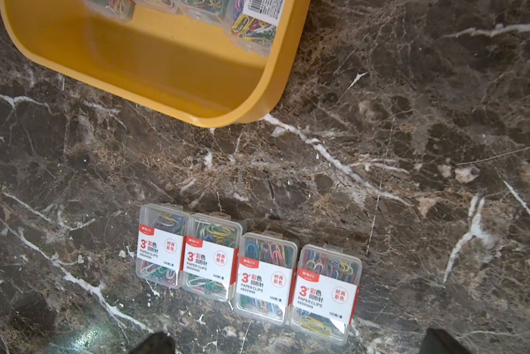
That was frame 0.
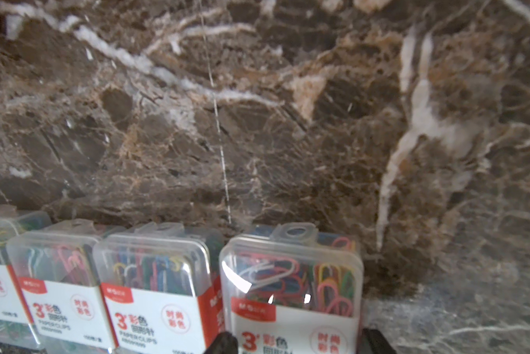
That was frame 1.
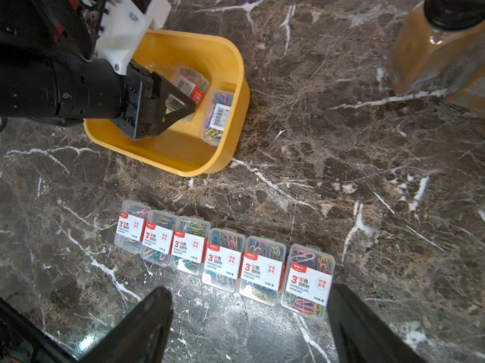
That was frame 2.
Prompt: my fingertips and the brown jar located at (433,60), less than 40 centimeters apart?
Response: Yes

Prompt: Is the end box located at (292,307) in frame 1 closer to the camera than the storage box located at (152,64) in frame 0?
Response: Yes

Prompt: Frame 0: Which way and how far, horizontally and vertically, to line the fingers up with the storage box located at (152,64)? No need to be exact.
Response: Left: 14 centimeters, up: 8 centimeters

